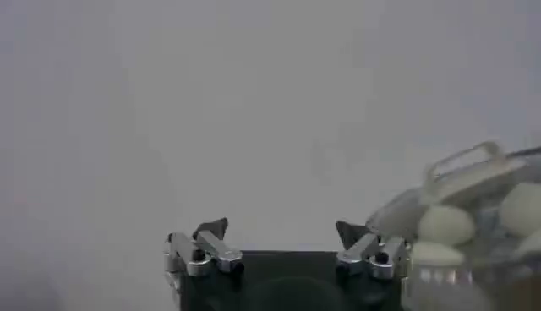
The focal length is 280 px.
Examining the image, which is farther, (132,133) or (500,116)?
(500,116)

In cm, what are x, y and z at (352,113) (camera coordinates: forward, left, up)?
(55.6, -16.7, 8.4)

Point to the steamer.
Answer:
(473, 279)

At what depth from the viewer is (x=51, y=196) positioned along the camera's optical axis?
1.761 ft

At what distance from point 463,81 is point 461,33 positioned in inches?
3.75

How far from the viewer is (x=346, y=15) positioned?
53.2 centimetres

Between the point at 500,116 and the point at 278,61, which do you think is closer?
the point at 278,61

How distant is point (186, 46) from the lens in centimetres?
51.5

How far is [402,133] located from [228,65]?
37.6 centimetres

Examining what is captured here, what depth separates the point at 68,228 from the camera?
54.6cm

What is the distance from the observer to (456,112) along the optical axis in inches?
22.72

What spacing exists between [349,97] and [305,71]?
102 mm

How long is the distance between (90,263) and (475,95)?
2.824 ft

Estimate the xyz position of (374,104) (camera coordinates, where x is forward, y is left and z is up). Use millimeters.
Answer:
(558, -212, 103)

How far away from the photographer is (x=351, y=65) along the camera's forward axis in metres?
0.544

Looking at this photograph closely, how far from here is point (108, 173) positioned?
53.7 cm

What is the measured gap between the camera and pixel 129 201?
21.52 inches
